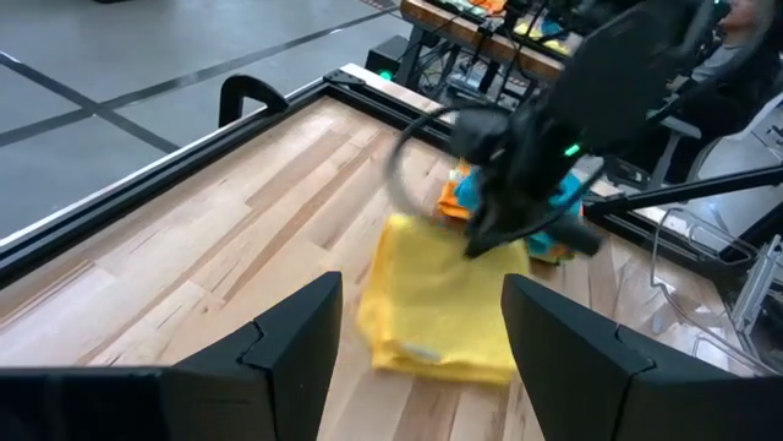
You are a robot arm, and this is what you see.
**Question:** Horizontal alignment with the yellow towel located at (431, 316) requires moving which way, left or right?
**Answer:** Right

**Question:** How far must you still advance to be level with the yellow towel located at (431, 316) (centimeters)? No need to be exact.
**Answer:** Approx. 22 centimeters

